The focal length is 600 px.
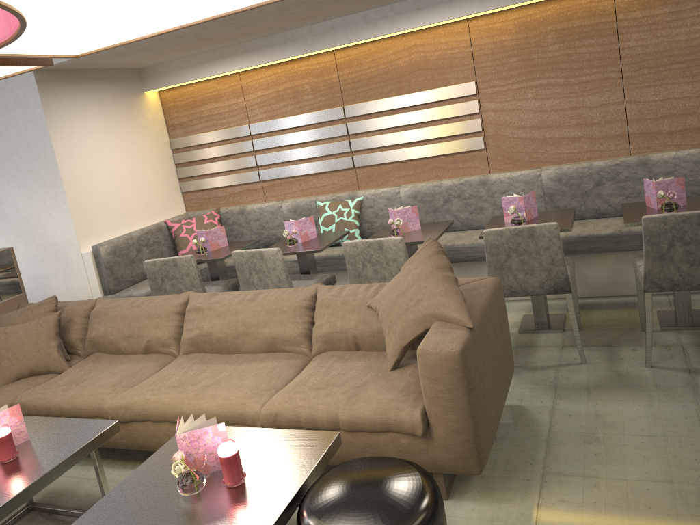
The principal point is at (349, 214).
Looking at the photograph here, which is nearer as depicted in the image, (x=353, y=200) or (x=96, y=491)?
(x=96, y=491)

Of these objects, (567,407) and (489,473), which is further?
(567,407)

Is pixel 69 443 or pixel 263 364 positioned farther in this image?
pixel 263 364

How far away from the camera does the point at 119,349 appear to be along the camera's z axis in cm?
332

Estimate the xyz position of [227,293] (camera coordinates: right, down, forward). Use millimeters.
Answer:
(-674, 435, 3339)

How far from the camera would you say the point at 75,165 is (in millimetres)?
4590

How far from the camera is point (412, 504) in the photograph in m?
1.61

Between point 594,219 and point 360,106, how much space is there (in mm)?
1938

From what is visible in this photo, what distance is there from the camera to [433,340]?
218cm

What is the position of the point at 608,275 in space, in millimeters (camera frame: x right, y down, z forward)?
(1684, 393, 3943)

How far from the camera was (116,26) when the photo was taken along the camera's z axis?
207 cm

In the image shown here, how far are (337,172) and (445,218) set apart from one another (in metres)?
1.02

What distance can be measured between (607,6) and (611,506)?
3.17m

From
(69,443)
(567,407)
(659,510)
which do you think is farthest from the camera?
(567,407)

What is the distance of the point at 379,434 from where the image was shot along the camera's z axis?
2267mm

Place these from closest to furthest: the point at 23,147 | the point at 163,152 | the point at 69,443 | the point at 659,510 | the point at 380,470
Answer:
the point at 380,470
the point at 659,510
the point at 69,443
the point at 23,147
the point at 163,152

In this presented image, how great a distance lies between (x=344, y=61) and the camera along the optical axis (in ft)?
15.7

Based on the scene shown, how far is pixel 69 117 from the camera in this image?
4.58 m

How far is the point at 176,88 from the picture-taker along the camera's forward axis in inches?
214

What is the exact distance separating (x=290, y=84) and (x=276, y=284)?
1980 millimetres

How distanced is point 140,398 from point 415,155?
2.78m

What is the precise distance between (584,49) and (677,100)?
2.26ft

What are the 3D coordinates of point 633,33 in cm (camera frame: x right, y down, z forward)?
(187, -119, 398)
